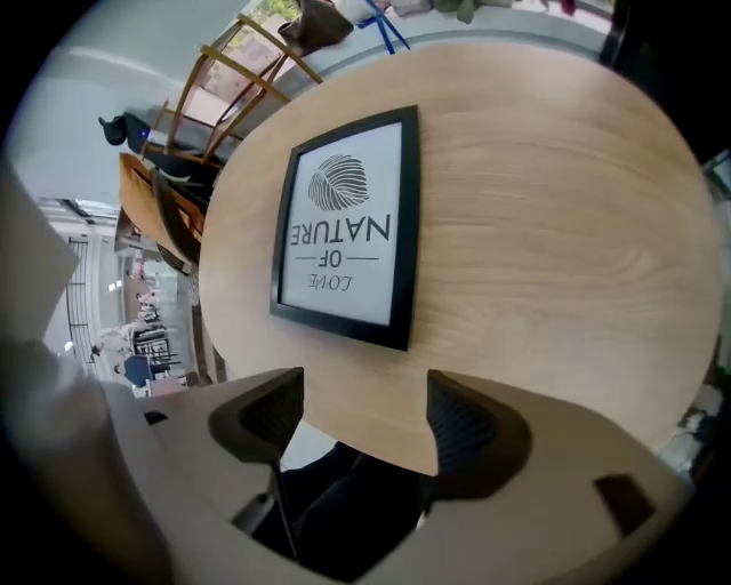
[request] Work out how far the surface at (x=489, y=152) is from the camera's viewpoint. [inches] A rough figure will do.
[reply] 4 in
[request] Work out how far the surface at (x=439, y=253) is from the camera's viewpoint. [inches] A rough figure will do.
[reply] 4 in
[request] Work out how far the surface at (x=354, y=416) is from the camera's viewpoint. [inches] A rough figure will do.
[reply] 6 in
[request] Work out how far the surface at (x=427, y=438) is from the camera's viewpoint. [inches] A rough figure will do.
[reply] 4 in
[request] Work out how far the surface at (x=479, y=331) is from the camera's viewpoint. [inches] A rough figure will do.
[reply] 4 in
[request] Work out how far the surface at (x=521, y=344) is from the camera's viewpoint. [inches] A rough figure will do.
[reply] 3 in
